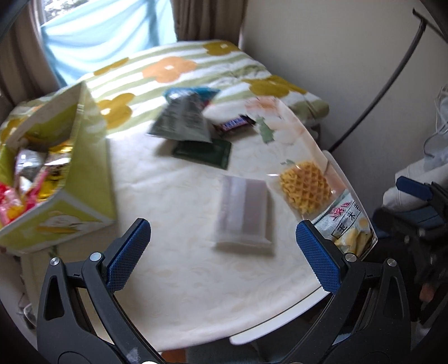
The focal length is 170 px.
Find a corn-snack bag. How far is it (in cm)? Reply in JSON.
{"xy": [347, 224], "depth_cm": 17.2}
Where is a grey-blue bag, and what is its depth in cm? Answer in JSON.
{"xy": [182, 118], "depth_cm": 26.0}
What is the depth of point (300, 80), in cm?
77.5
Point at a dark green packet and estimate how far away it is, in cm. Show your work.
Location: (204, 151)
Edge pixels: (176, 143), (229, 156)
Apparent size = √((229 − 176)² + (156 − 143)²) = 55 px
Actual size ≈ 9.5 cm
Depth = focal length × actual size ÷ apparent size = 170 × 9.5 ÷ 55 = 29.4 cm
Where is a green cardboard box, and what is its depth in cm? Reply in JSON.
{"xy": [84, 168], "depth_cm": 15.9}
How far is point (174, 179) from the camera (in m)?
0.265
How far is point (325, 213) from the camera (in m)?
0.202
